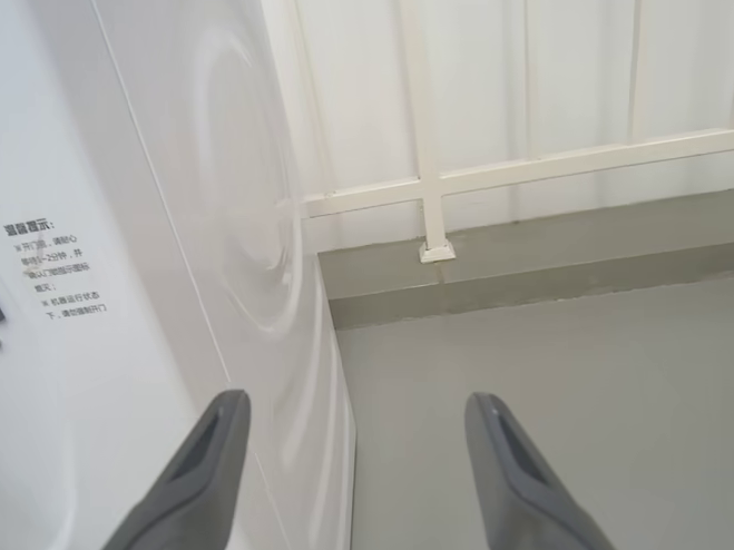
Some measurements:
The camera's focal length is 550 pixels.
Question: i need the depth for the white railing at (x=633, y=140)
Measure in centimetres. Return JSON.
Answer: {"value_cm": 115.9}

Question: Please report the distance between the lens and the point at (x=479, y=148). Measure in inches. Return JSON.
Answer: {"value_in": 47.0}

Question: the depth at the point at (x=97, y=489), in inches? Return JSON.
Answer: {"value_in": 11.4}

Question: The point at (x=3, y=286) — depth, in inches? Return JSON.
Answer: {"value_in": 10.2}

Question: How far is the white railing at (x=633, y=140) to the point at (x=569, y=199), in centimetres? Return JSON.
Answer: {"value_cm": 18.0}

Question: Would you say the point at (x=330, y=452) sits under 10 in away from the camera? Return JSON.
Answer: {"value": false}

